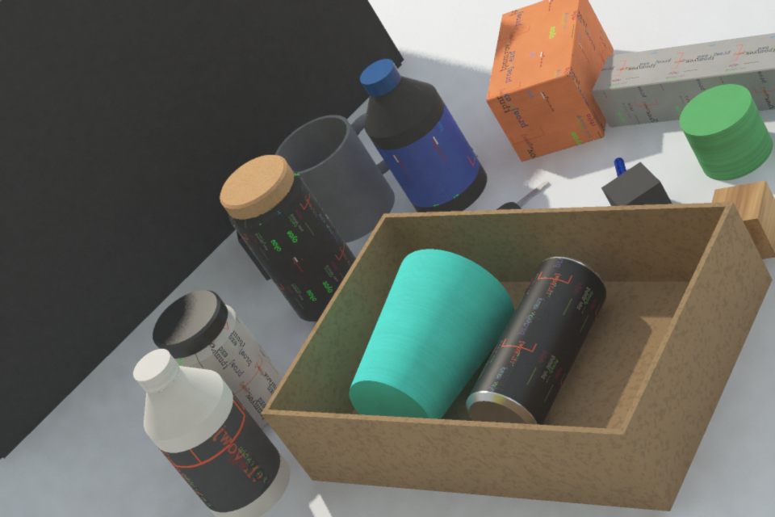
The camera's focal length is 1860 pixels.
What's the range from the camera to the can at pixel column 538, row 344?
127 cm or so.

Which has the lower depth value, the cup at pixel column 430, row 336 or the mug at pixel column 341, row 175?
The cup is closer.

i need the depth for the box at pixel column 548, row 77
I'd say 146 cm.

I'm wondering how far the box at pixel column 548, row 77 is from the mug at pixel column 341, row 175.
About 19 cm.

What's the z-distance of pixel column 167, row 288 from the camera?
That's 163 cm.

